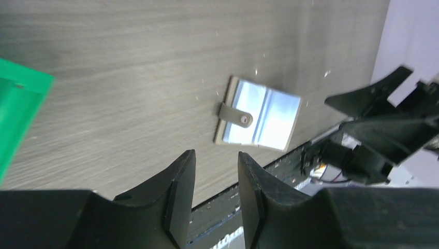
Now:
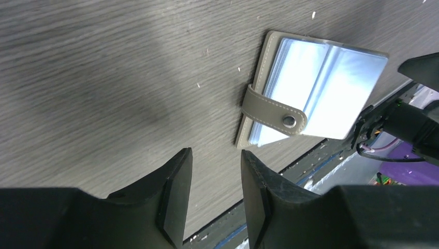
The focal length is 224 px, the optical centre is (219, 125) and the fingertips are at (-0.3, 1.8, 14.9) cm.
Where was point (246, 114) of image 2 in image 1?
[221, 119]
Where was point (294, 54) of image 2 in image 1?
[246, 89]
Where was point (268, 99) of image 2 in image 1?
[234, 109]
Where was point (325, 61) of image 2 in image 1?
[266, 97]
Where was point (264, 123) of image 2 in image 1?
[231, 122]
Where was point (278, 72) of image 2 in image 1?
[238, 97]
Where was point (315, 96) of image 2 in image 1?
[263, 118]
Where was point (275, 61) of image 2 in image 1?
[236, 91]
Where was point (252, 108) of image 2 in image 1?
[225, 114]
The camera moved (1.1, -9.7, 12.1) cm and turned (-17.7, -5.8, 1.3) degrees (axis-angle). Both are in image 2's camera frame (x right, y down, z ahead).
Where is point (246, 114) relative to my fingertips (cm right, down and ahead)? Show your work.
In image 1: (221, 119)
Lens distortion: small
Without the rotation = (221, 119) rotated by (17.7, 5.8, -1.3) degrees = (244, 46)
Parallax in y = 46 - 114 = -68 px
Pixels from centre = 46 - 125 = -79 px
Depth = (focal length * move down - pixels from centre * move ahead) / parallax = (224 * (-9.7) - (-79) * 12.1) / (-68) = (-2172.8 - (-955.9)) / (-68) = -1216.9 / (-68) = 17.9 cm
Right of the camera = (x - centre x) * depth / focal length = (246 - 219) * 17.9 / 224 = 2.2 cm
Down from the camera = (y - centre y) * depth / focal length = (114 - 125) * 17.9 / 224 = -0.9 cm
From the fingertips = (right, down, depth) - fingertips = (2.2, -0.9, 17.9) - (-0.3, 1.8, 14.9) = (2.5, -2.7, 3.0) cm
Between the fingers? no
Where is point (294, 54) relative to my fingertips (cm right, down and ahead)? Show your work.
In image 1: (246, 89)
Lens distortion: small
Without the rotation = (246, 89) rotated by (17.7, 5.8, -1.3) degrees = (272, 9)
Parallax in y = 9 - 54 = -45 px
Pixels from centre = 9 - 125 = -116 px
Depth = (focal length * move down - pixels from centre * move ahead) / parallax = (224 * (-9.7) - (-116) * 12.1) / (-45) = (-2172.8 - (-1403.6)) / (-45) = -769.2 / (-45) = 17.1 cm
Right of the camera = (x - centre x) * depth / focal length = (294 - 219) * 17.1 / 224 = 5.7 cm
Down from the camera = (y - centre y) * depth / focal length = (54 - 125) * 17.1 / 224 = -5.4 cm
From the fingertips = (right, down, depth) - fingertips = (5.7, -5.4, 17.1) - (-0.3, 1.8, 14.9) = (6.0, -7.2, 2.2) cm
Between the fingers? no
